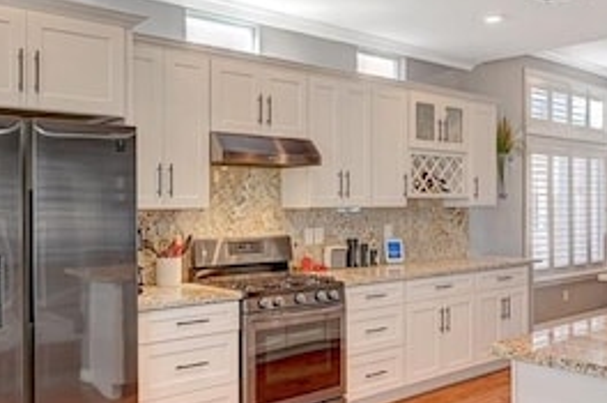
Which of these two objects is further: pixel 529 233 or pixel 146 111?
pixel 529 233

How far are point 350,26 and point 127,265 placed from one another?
2.80 m

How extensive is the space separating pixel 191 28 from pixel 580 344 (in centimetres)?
328

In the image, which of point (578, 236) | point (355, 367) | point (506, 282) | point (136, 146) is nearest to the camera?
point (136, 146)

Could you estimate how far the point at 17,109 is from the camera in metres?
3.23

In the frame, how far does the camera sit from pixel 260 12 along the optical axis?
4818 millimetres

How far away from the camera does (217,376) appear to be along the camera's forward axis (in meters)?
3.83

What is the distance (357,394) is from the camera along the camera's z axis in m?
4.53

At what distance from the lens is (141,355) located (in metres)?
3.54

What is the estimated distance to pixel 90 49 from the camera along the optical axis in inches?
134

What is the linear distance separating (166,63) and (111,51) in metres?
0.56

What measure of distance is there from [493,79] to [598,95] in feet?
5.85

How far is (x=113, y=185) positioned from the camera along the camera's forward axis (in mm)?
3321

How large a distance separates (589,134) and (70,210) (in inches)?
237

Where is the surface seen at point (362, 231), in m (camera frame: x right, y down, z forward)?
(0.48, 0.24, 5.45)

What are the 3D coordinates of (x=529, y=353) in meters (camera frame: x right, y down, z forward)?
(0.74, 0.49, 2.17)

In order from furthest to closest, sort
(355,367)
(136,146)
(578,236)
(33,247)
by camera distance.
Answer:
(578,236), (355,367), (136,146), (33,247)

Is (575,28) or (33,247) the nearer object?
(33,247)

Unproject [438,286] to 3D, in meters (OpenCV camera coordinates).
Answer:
(1.02, 0.64, 5.07)

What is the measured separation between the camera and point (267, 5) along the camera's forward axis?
15.5 ft

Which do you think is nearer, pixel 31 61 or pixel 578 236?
pixel 31 61

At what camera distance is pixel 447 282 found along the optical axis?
5.13m

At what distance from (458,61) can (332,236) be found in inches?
93.2
